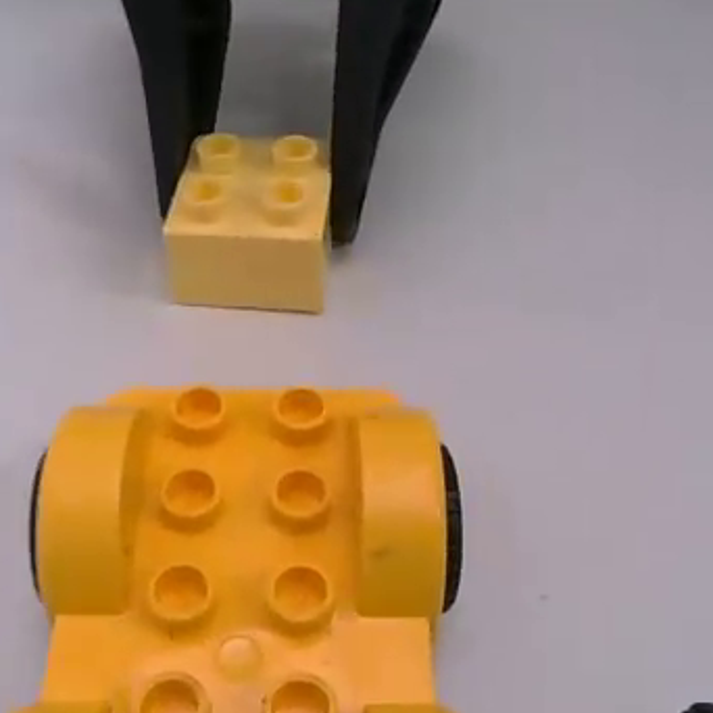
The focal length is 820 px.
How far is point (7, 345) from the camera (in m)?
0.17
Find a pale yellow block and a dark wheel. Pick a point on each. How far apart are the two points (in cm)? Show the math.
Pale yellow block: pixel (247, 222), depth ≈ 16.1 cm
Dark wheel: pixel (455, 545), depth ≈ 12.0 cm
Offset in the image plane ≈ 6.8 cm
Depth offset = 16.1 − 12.0 = 4.1 cm
Distance = √(offset in the image plane² + depth offset²) = √(6.8² + 4.1²) = 7.9 cm
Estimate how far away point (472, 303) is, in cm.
17.9
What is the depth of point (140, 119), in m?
0.22
